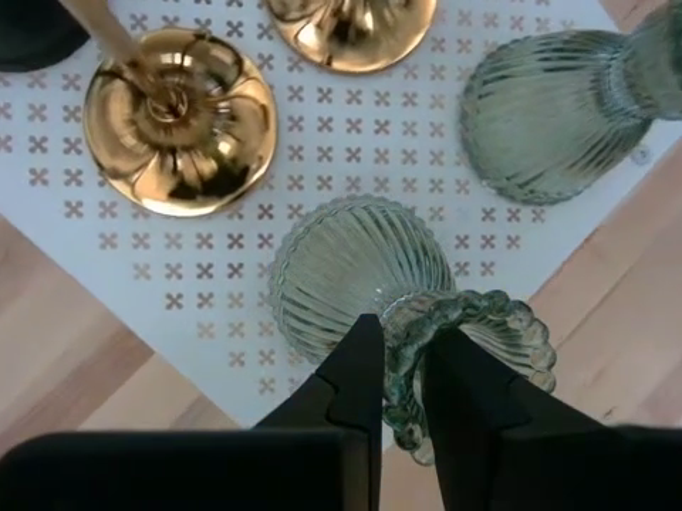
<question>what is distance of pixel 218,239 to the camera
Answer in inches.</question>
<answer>7in</answer>
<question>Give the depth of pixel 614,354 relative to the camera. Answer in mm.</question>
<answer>389mm</answer>
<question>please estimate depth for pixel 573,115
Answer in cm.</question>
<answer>15cm</answer>
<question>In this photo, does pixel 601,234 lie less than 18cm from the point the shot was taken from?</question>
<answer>no</answer>
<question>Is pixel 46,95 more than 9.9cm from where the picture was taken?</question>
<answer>yes</answer>
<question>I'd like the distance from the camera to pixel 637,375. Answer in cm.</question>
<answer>39cm</answer>
